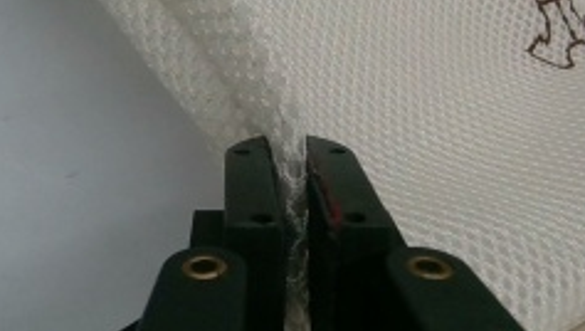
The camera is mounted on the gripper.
From where the picture was taken, point (x=260, y=85) is about 116 mm away.
From where the picture was taken, point (x=270, y=100) is about 115 mm away.
From where the picture was taken, point (x=331, y=270) is about 83 mm away.
From where the picture was taken, point (x=435, y=324) is about 65 mm away.
From where the picture was taken, point (x=109, y=38) is about 199 mm away.
